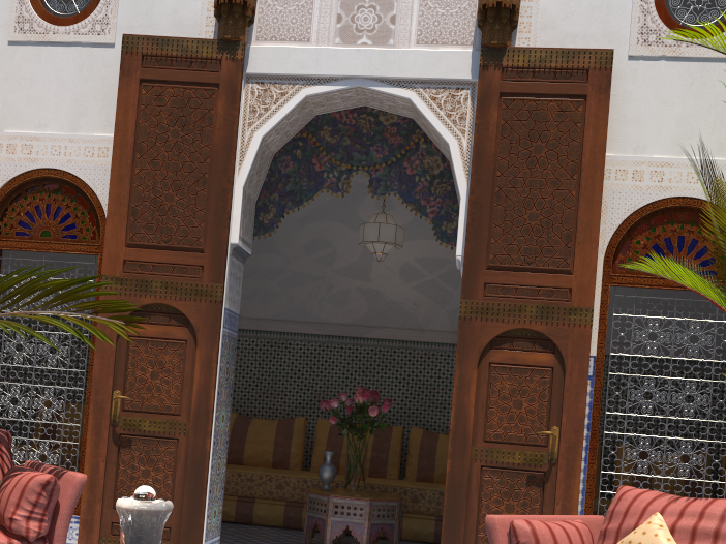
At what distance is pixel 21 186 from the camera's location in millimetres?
4459

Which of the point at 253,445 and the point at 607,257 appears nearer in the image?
the point at 607,257

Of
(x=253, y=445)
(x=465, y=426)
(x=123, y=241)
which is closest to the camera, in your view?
(x=465, y=426)

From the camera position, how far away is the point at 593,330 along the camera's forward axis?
401cm

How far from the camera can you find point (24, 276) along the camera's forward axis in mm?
3540

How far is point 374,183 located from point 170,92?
105 cm

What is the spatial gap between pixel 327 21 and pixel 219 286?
4.36ft

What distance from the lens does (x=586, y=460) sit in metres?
3.92

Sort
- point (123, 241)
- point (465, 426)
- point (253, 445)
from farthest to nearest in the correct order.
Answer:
point (253, 445), point (123, 241), point (465, 426)

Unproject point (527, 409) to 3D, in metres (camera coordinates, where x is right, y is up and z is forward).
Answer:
(0.72, -0.60, 3.94)

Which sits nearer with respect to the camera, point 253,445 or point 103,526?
point 103,526

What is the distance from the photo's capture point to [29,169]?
4.44 metres

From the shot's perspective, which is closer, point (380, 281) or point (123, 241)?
point (123, 241)

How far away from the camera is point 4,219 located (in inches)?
175

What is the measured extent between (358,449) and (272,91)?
195cm

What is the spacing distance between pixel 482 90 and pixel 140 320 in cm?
183

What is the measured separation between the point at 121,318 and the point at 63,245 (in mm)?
1072

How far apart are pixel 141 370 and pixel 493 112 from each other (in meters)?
1.97

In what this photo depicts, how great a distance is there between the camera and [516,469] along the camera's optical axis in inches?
154

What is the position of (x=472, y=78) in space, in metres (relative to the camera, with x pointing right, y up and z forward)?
(0.49, 0.86, 4.25)

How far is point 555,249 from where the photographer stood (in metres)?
4.03

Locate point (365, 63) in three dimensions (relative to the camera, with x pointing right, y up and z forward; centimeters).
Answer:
(1, 94, 432)

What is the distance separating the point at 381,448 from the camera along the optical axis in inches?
239
